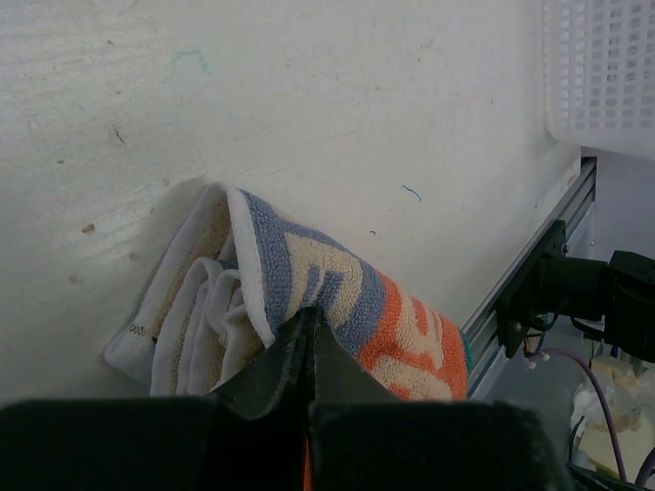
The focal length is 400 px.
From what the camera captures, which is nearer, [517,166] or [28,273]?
[28,273]

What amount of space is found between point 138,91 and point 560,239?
49.1 centimetres

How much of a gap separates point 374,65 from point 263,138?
8.4 cm

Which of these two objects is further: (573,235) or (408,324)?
(573,235)

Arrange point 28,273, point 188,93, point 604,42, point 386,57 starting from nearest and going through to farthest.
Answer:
point 28,273
point 188,93
point 386,57
point 604,42

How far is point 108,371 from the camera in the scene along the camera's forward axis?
126 mm

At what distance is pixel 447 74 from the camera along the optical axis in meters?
0.261

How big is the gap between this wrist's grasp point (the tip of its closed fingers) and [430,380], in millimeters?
53

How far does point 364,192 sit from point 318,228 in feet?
0.126

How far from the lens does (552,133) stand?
1.385 feet

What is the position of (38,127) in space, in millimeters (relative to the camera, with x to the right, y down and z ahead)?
(-79, -32, 105)

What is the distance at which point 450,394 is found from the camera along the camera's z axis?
16.3cm

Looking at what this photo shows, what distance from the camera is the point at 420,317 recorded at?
158 millimetres

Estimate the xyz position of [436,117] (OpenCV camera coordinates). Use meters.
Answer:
(0.066, -0.085, 0.258)

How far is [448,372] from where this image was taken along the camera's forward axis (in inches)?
6.52

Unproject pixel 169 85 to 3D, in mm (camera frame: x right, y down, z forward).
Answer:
(-54, -53, 129)

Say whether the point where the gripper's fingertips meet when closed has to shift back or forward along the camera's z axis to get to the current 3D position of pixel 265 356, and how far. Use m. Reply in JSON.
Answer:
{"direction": "back", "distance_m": 0.051}

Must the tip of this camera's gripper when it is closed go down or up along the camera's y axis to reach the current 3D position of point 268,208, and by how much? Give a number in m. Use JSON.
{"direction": "up", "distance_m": 0.038}

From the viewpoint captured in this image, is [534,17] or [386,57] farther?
[534,17]

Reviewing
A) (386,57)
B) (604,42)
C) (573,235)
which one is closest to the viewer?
(386,57)

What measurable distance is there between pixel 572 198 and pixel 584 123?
187 millimetres

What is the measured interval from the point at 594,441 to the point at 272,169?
36.28 inches

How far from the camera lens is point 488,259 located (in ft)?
1.156

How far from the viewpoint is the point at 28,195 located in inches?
4.15

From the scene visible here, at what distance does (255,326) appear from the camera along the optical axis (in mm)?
115

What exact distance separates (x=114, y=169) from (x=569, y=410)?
0.797m

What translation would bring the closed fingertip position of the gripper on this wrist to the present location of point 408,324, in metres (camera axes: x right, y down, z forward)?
(0.037, 0.005, 0.004)
